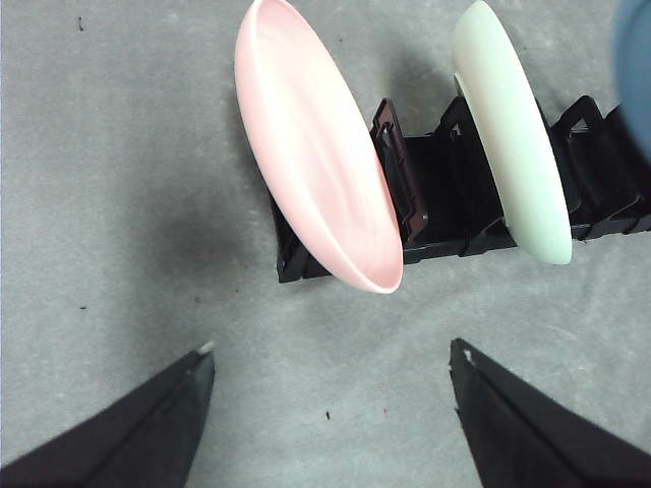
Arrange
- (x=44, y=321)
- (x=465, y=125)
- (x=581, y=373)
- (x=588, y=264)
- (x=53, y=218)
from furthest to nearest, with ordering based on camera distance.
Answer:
(x=588, y=264) > (x=581, y=373) > (x=465, y=125) > (x=53, y=218) > (x=44, y=321)

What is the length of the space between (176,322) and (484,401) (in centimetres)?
26.8

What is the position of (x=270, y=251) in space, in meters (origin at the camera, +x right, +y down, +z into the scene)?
(-0.050, 0.006, 0.364)

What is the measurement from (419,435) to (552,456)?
285mm

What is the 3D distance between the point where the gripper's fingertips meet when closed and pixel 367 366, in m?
0.234

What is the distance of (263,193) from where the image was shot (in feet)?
1.256

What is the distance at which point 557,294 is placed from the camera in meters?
0.415

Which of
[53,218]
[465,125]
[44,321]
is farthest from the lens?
[465,125]

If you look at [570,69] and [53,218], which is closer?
[53,218]

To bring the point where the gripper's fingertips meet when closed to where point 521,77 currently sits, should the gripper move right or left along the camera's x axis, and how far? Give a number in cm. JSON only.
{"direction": "right", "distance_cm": 10.3}

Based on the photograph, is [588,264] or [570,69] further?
[570,69]

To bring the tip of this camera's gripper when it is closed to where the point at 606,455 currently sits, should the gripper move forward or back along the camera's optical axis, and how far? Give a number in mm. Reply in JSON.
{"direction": "back", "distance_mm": 52}

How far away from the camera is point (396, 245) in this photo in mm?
345

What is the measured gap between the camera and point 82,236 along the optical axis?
0.331 m

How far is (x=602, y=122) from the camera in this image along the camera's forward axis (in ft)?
1.305

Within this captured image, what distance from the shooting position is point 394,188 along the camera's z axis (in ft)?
1.227

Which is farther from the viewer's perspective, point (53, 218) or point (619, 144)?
point (619, 144)

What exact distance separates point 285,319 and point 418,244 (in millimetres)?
121

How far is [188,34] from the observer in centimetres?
42.6

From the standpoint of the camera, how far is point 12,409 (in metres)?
0.282

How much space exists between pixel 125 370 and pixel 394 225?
21.5 centimetres

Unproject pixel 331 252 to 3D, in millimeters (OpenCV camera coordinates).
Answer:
(-1, 4, 236)

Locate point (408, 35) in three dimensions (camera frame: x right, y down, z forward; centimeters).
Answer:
(8.1, -22.6, 50.0)

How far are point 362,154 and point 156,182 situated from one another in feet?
0.536

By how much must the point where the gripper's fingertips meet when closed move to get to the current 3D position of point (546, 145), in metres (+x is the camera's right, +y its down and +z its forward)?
(0.117, -0.084, 0.134)

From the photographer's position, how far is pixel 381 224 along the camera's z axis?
0.353 metres

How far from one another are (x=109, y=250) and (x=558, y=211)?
0.981ft
